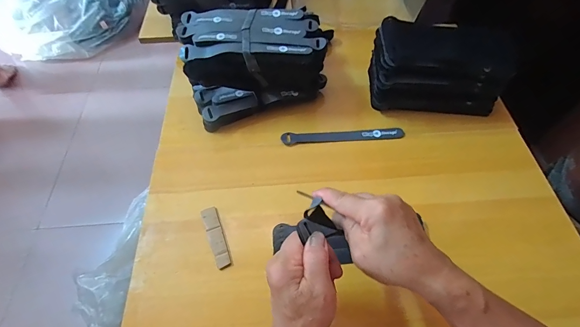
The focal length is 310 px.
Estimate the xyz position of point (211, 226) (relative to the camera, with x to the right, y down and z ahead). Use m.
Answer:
(-0.108, 0.086, 0.431)

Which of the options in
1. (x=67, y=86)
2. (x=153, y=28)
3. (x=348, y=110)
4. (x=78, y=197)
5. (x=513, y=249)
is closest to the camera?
(x=513, y=249)

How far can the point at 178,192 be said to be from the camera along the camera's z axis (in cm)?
47.5

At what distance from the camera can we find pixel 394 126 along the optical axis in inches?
20.73

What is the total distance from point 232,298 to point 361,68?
0.464 m

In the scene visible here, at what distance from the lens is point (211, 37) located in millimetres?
471

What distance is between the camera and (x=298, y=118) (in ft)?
1.865

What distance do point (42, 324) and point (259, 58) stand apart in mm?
1005

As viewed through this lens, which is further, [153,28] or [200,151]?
[153,28]

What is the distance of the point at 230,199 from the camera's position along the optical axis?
464mm

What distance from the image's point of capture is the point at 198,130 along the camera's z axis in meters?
0.533

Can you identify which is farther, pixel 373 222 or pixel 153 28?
pixel 153 28

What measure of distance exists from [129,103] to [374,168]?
1365 mm

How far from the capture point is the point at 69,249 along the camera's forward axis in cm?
102.3

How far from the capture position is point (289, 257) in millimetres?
275

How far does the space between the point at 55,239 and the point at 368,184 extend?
3.457ft

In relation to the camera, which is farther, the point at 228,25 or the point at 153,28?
the point at 153,28

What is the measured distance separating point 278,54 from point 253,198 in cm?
21.5

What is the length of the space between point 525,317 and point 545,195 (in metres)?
0.269

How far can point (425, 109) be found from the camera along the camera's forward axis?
0.541m

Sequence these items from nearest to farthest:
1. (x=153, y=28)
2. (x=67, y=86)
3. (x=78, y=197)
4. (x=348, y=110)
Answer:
(x=348, y=110)
(x=153, y=28)
(x=78, y=197)
(x=67, y=86)

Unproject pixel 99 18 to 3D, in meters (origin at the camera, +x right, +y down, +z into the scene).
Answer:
(-0.876, -0.668, 1.442)

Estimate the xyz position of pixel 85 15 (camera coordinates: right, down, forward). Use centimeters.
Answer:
(-92.8, -67.3, 142.6)
